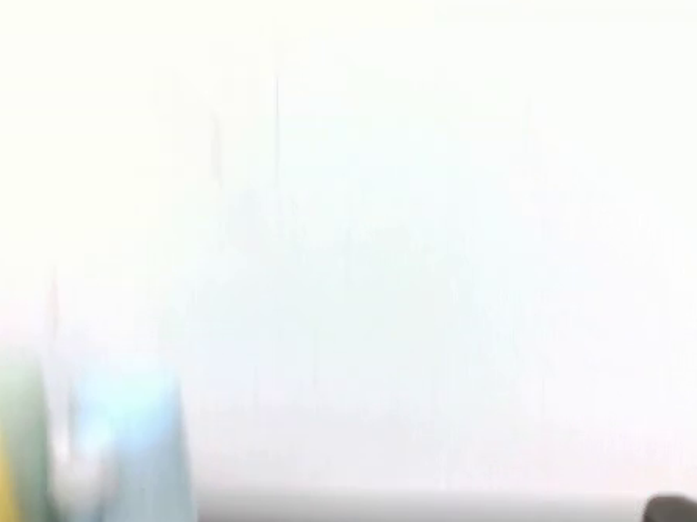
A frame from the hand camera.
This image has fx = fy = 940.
Question: Distance from the point at [324, 380] to the point at [14, 86] in centimetres? No need to be exact. Don't use digits.
Answer: Twenty-five centimetres

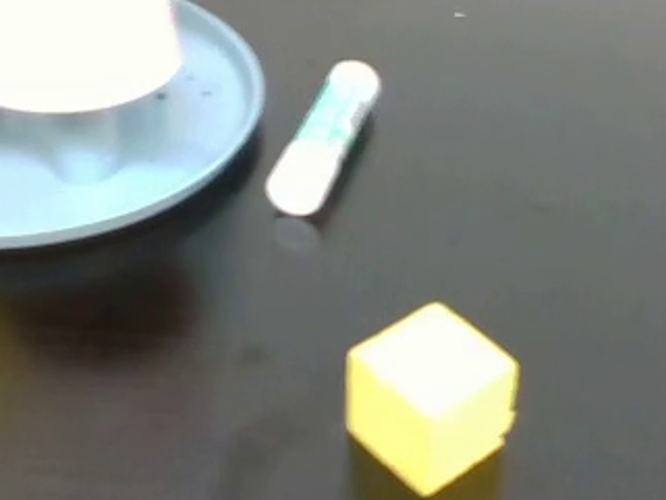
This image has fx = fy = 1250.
Question: Distance from the point at [299, 92] to the point at [384, 160] in centimetres? No need to be exact. Don't use digits.
Answer: Six centimetres

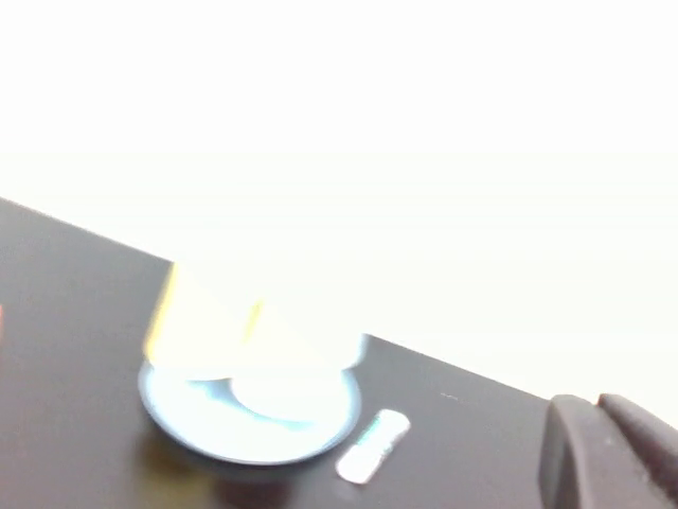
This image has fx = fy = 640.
Question: Distance from the point at [468, 223] to the point at [124, 399] in centimetres? No need to be exact. Don't use digits.
Answer: Thirty-seven centimetres

